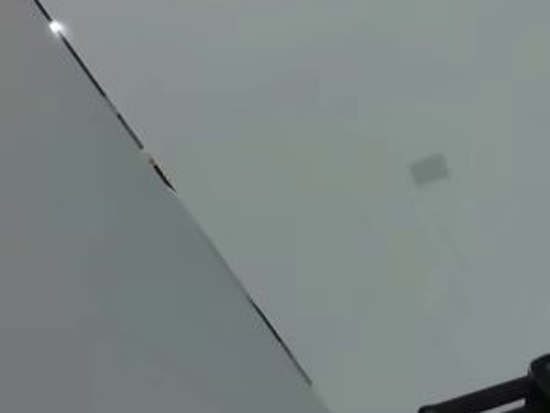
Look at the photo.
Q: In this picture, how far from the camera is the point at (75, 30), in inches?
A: Around 39.9 in
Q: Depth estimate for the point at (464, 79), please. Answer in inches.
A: Around 36.9 in
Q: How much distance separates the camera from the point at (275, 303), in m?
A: Around 1.012 m
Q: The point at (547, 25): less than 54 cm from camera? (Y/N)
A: N
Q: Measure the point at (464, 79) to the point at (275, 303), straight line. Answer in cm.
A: Around 25.7 cm
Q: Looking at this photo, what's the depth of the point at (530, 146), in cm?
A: Around 93.2 cm
